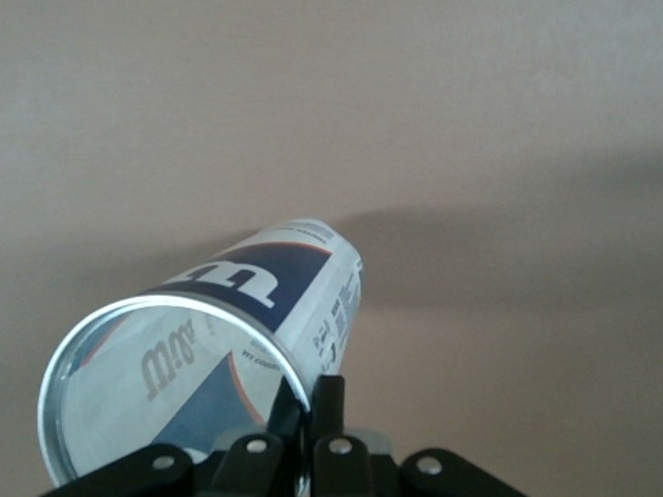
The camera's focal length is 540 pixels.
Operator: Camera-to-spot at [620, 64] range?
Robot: 37 cm.
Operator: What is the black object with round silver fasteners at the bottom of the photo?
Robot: It is a gripper with jointed black fingers.
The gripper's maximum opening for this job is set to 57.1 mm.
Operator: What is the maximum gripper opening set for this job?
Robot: 57.1 mm
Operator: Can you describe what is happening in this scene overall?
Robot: A black gripper is holding a cylindrical container by its rim, with the container tilted on its side. The container has a white label with dark blue areas and thin orange-red lines. Behind it is a plain beige-brown surface with a soft shadow across it.
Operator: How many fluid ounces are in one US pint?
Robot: There are 16 US fluid ounces in one US pint.
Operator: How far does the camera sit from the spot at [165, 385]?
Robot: 20 cm.
